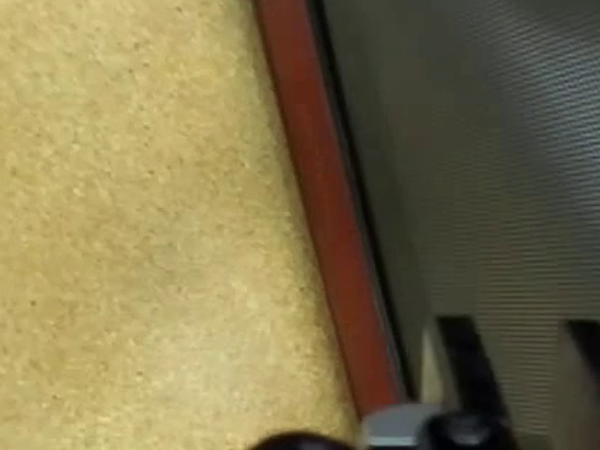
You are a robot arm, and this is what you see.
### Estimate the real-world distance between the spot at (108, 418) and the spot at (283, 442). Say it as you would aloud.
Fourteen inches.

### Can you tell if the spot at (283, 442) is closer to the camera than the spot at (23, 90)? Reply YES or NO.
YES.

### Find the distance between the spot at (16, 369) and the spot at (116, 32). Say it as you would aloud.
Six inches.

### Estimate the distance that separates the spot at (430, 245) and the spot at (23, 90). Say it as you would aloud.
Seven inches.

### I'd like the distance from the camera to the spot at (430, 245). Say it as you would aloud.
Seventeen inches.

